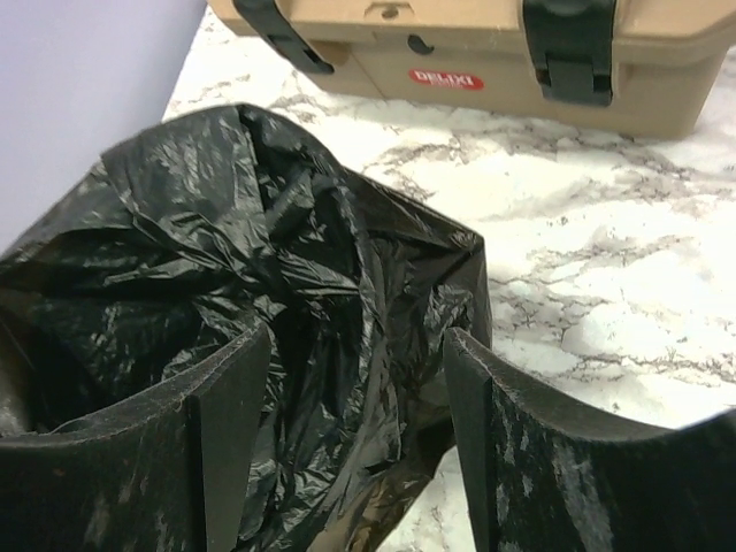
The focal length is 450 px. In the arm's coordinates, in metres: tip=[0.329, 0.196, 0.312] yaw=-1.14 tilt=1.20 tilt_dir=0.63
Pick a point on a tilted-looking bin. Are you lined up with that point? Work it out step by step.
Tilted-looking bin: at (622, 66)
Where the gripper would land, going straight down: (392, 348)
Error right in the picture: about 0.109 m
Error up in the picture: about 0.183 m
Picture right, in the arm's axes = (cos(yaw), sin(yaw)) = (cos(-1.14), sin(-1.14)) = (0.418, -0.909)
Picture up, in the arm's axes = (-sin(yaw), cos(yaw)) = (0.909, 0.418)
Move = error right * picture right + error up * picture up = 0.109 * (0.418, -0.909) + 0.183 * (0.909, 0.418) = (0.212, -0.023) m
Goal = tip + move = (0.329, 0.196) + (0.212, -0.023) = (0.541, 0.173) m
Length of the move = sqrt(0.212^2 + (-0.023)^2) = 0.213 m
Lined up (within 0.02 m)? 0.213 >= 0.02, so no
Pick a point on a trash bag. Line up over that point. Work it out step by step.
Trash bag: at (221, 215)
Where the gripper would land, going straight down: (392, 348)
Error right in the picture: about -0.092 m
Error up in the picture: about 0.074 m
Picture right, in the arm's axes = (cos(yaw), sin(yaw)) = (cos(-1.14), sin(-1.14)) = (0.418, -0.909)
Picture up, in the arm's axes = (-sin(yaw), cos(yaw)) = (0.909, 0.418)
Move = error right * picture right + error up * picture up = -0.092 * (0.418, -0.909) + 0.074 * (0.909, 0.418) = (0.029, 0.115) m
Goal = tip + move = (0.329, 0.196) + (0.029, 0.115) = (0.358, 0.311) m
Length of the move = sqrt(0.029^2 + 0.115^2) = 0.119 m
Lined up before the move (within 0.02 m)? 0.119 >= 0.02, so no
